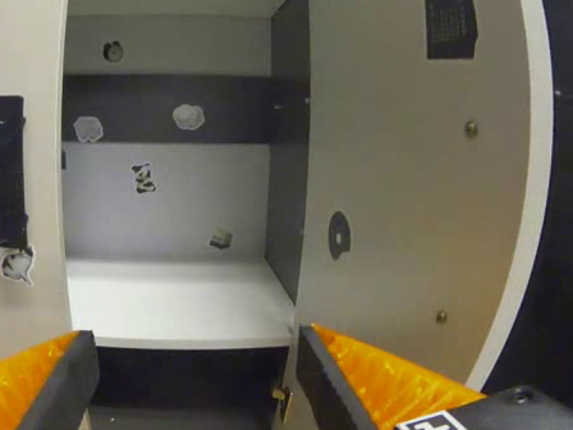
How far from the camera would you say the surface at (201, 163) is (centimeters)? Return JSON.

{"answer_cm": 61.7}

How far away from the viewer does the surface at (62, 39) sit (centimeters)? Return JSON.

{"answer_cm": 28.0}

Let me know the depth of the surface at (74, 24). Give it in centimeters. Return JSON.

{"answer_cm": 51.1}

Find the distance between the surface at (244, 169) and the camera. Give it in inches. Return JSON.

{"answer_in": 25.0}

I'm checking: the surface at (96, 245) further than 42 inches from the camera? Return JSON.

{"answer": false}

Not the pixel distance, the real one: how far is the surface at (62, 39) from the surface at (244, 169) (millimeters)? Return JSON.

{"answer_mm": 387}

